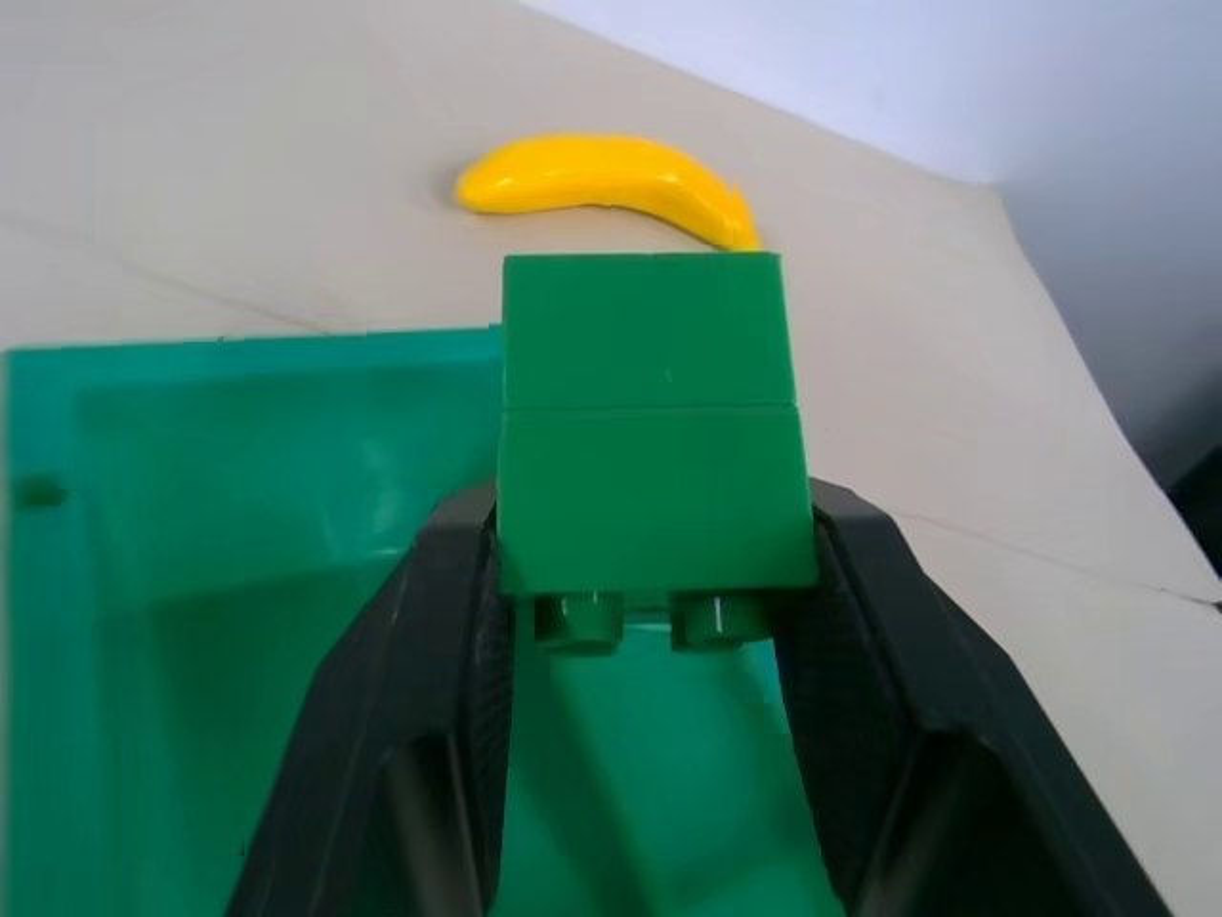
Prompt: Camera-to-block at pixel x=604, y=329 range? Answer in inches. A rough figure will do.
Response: 3

